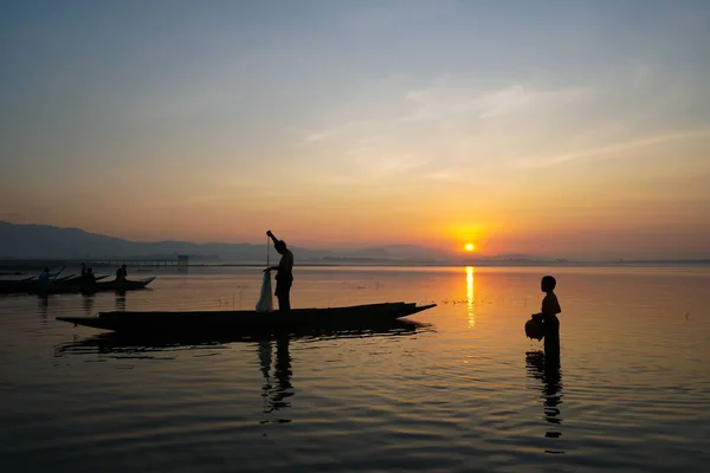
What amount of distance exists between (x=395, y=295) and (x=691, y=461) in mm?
42139

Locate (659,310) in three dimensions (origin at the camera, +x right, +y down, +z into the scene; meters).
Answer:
(17.53, 4.25, 33.19)

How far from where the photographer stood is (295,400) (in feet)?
38.6

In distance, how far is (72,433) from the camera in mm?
9289

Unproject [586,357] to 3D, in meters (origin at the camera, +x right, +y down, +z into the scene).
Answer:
(6.94, 3.64, 17.30)

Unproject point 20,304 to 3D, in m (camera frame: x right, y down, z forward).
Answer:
(-20.46, 4.16, 35.31)

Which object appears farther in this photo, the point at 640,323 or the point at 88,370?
the point at 640,323

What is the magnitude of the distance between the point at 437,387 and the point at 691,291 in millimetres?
48134

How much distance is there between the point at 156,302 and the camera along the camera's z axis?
3878 cm

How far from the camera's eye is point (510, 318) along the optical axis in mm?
29266

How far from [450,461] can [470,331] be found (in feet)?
54.0

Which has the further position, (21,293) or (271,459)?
(21,293)

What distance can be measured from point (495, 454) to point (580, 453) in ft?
4.16

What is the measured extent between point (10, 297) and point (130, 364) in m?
32.1

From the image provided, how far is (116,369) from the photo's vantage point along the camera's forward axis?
49.0ft

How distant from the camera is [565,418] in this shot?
10344 mm

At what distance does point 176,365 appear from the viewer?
15500 millimetres

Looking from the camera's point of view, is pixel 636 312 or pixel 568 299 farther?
pixel 568 299

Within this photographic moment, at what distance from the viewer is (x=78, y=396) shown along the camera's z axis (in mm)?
11898

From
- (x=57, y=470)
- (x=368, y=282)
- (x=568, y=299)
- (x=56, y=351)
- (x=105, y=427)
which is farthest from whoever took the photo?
(x=368, y=282)

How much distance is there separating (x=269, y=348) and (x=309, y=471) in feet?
37.7

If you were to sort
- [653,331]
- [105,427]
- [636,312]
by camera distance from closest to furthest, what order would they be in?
[105,427]
[653,331]
[636,312]

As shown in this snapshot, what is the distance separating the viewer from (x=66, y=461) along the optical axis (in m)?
7.96
